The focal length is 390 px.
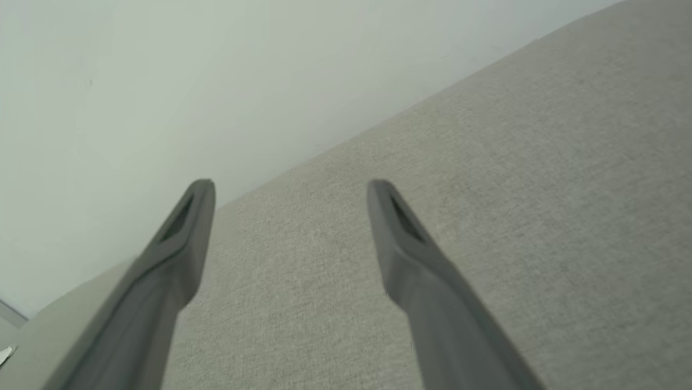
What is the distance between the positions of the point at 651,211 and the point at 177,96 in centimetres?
61.6

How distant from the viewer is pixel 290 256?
343mm

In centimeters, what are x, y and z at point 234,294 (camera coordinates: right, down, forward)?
(-10.0, 9.0, 33.9)

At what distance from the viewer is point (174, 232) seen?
0.280ft

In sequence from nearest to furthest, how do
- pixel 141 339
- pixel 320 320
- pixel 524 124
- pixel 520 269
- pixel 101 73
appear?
pixel 141 339, pixel 520 269, pixel 320 320, pixel 524 124, pixel 101 73

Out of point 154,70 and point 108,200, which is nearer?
point 154,70

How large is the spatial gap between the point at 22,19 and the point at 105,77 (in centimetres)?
15.6

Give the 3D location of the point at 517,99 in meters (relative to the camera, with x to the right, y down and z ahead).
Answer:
(0.154, -0.088, 0.367)

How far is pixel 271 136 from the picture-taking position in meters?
0.661

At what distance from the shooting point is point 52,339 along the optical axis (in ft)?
1.530

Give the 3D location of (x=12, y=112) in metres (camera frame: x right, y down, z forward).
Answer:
(-0.608, -0.149, 0.593)

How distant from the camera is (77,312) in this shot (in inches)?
19.48

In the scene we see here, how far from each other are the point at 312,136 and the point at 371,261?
1.349 ft

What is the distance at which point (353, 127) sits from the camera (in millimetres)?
664

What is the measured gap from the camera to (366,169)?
1.293ft

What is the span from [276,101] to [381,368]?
49.2 centimetres

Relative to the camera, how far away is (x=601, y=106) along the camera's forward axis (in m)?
0.309

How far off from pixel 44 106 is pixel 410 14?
646 mm

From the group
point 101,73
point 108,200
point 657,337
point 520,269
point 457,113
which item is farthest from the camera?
point 108,200

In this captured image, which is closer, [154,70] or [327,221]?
[327,221]

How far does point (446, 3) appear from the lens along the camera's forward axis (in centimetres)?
56.8

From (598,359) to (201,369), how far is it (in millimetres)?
256

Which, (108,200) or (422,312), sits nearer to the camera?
(422,312)
